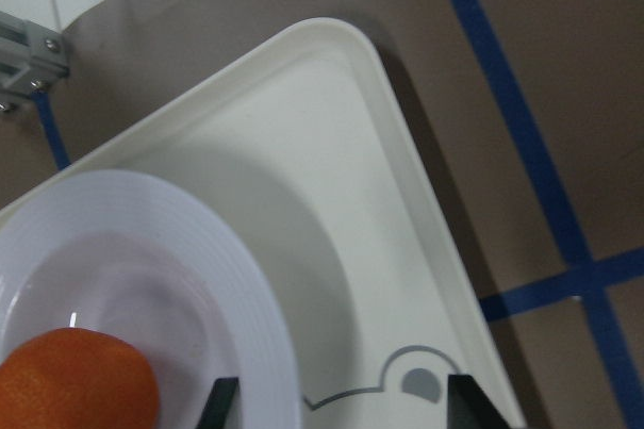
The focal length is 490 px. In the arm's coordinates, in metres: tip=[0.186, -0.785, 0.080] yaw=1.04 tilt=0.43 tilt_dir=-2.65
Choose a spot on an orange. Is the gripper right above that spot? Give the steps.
Orange: pixel (72, 397)
Going straight down, the gripper lands at: (390, 367)
Offset right in the image ≈ -0.124 m
Offset up in the image ≈ -0.009 m
Image right, in the arm's axes = (cos(yaw), sin(yaw)) = (cos(1.04), sin(1.04)) = (0.506, 0.862)
Image up, in the arm's axes = (-sin(yaw), cos(yaw)) = (-0.862, 0.506)
Move = offset right × image right + offset up × image up = -0.124 × (0.506, 0.862) + (-0.009) × (-0.862, 0.506) = (-0.055, -0.111) m
Goal = tip + move = (0.186, -0.785) + (-0.055, -0.111) = (0.131, -0.896) m
Distance to move = √((-0.055)² + (-0.111)²) = 0.124 m
Lined up (within 0.02 m)? 0.124 ≥ 0.02, so no
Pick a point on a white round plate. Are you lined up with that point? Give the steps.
White round plate: pixel (115, 252)
Going straight down, the gripper lands at: (390, 367)
Offset right in the image ≈ -0.135 m
Offset up in the image ≈ 0.055 m
Image right, in the arm's axes = (cos(yaw), sin(yaw)) = (cos(1.04), sin(1.04)) = (0.506, 0.862)
Image up, in the arm's axes = (-sin(yaw), cos(yaw)) = (-0.862, 0.506)
Move = offset right × image right + offset up × image up = -0.135 × (0.506, 0.862) + 0.055 × (-0.862, 0.506) = (-0.116, -0.089) m
Goal = tip + move = (0.186, -0.785) + (-0.116, -0.089) = (0.070, -0.874) m
Distance to move = √((-0.116)² + (-0.089)²) = 0.146 m
Lined up (within 0.02 m)? 0.146 ≥ 0.02, so no
